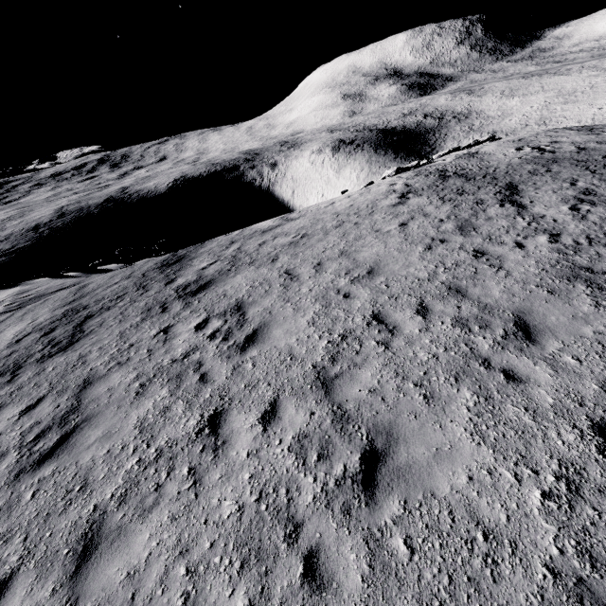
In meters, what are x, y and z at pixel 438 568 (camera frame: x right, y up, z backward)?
(1.44, -2.81, -3.21)

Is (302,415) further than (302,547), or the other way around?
(302,415)

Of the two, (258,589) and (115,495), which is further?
(115,495)

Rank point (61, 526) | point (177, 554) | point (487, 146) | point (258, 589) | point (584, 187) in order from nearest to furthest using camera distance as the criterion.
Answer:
point (258, 589), point (177, 554), point (61, 526), point (584, 187), point (487, 146)

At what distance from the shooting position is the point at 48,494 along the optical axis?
491cm

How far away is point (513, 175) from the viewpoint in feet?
46.1

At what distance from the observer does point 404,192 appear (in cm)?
1541

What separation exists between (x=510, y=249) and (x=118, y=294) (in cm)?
1332

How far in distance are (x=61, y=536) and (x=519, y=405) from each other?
6922mm

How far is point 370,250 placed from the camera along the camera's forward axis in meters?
10.3

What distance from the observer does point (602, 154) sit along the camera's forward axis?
1391 centimetres

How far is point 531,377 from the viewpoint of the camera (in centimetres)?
492

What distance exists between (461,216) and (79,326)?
13.9 metres

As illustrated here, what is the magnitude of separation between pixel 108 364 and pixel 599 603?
9252 millimetres

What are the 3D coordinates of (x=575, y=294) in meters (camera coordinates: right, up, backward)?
(5.73, 0.19, -6.38)

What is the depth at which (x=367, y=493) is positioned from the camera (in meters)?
3.96

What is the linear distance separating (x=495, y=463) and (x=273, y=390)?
3638mm

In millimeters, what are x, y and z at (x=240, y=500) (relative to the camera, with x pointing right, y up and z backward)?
(-864, -2749, -4219)

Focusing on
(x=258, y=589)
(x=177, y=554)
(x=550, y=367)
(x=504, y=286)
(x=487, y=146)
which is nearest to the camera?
(x=258, y=589)

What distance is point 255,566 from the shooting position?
11.6 feet

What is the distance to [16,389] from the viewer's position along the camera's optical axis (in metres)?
7.63

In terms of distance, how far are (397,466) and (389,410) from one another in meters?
0.92

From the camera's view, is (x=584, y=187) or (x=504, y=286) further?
(x=584, y=187)
